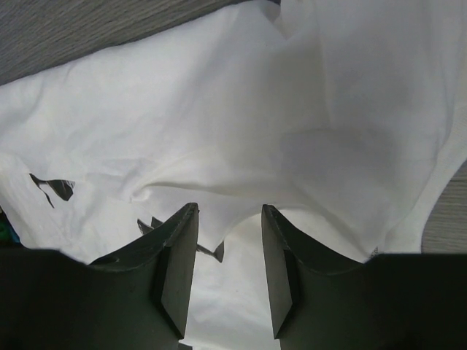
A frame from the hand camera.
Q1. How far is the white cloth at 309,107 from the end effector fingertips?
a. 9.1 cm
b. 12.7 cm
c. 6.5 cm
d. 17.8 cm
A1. c

